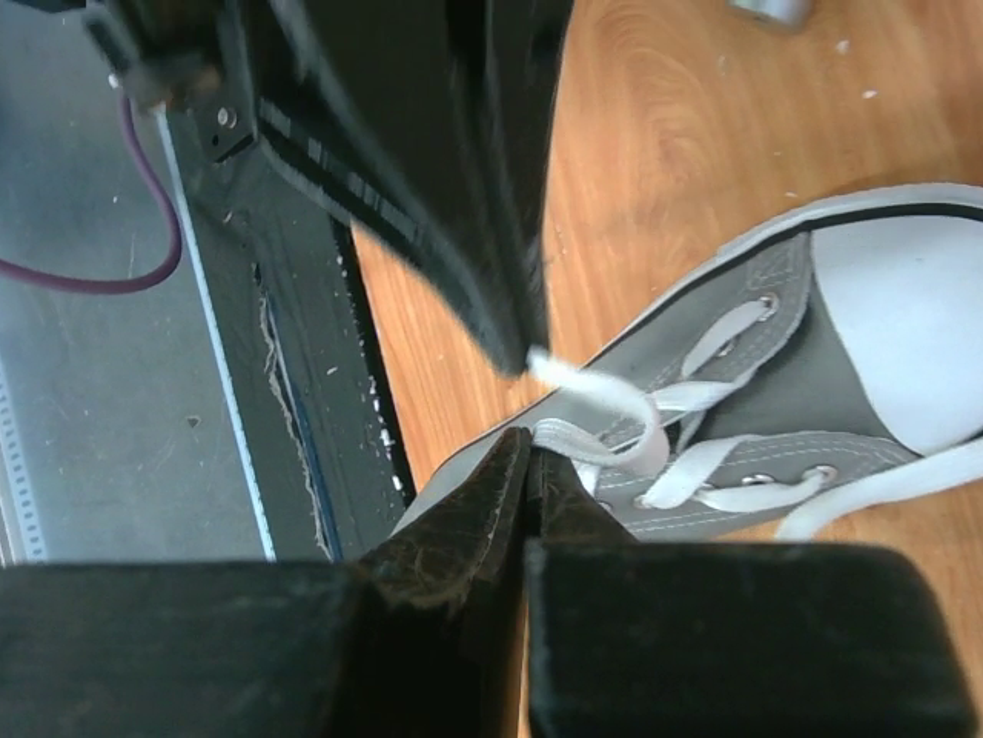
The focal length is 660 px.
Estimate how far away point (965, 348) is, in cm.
16.5
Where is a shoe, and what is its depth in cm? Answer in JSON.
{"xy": [839, 377], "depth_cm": 18.0}
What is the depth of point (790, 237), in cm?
19.5
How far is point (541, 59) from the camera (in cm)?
10.6
